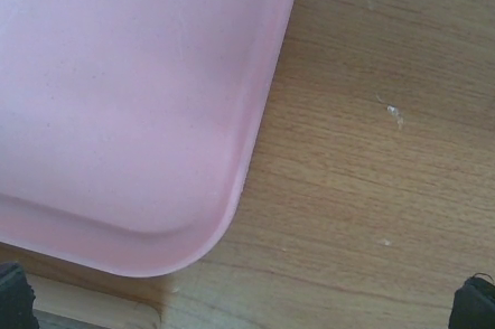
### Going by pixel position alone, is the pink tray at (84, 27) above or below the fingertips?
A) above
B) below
A

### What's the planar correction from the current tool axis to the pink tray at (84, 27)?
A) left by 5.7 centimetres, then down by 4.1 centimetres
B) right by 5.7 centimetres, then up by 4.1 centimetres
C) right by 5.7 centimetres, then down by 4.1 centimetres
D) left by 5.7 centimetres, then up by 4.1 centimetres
D

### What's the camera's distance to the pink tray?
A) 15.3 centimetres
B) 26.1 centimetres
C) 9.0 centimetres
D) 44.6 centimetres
A

